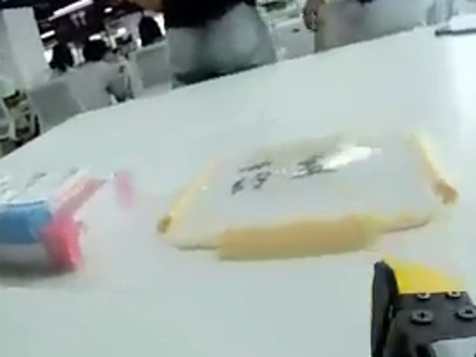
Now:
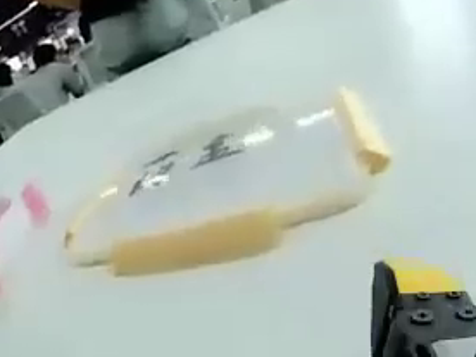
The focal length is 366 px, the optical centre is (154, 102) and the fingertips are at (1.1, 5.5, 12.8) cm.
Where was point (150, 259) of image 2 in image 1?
[251, 249]
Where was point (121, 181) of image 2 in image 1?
[216, 180]
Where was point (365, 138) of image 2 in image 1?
[439, 173]
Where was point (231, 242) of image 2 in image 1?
[328, 241]
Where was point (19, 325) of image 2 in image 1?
[110, 293]
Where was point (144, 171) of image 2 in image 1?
[241, 175]
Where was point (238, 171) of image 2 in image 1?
[331, 186]
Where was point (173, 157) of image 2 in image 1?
[268, 167]
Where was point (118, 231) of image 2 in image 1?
[219, 222]
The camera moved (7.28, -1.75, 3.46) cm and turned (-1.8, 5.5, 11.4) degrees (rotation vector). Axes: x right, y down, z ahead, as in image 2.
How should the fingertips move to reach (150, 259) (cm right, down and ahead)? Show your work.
Match in image 1: (251, 249)
Lens distortion: too large to triangulate
Estimated depth ≈ 22.9 cm
Right of the camera ≈ -0.3 cm
Down from the camera ≈ 10.5 cm
Offset = (right, down, depth) − fingertips = (-0.3, 10.5, 22.9) − (1.1, 5.5, 12.8) = (-1.4, 5.0, 10.1) cm
Between the fingers? no
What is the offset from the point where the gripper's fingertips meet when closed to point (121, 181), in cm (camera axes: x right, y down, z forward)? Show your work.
Match in image 1: (216, 180)
Lens distortion: small
Without the rotation = (216, 180) rotated by (1.8, -5.5, -11.4) degrees = (193, 157)
Parallax in x = 193 − 121 = 72 px
Pixels from centre = 193 − 154 = 39 px
Depth = (focal length × move right − pixels from centre × move ahead) ÷ parallax = (366 × 7.28 − 39 × 3.46) ÷ 72 = (2664.48 − 134.94) ÷ 72 = 2529.54 ÷ 72 = 35.1 cm
Right of the camera ≈ -3.3 cm
Down from the camera ≈ 7.8 cm
Offset = (right, down, depth) − fingertips = (-3.3, 7.8, 35.1) − (1.1, 5.5, 12.8) = (-4.4, 2.3, 22.3) cm
Between the fingers? no
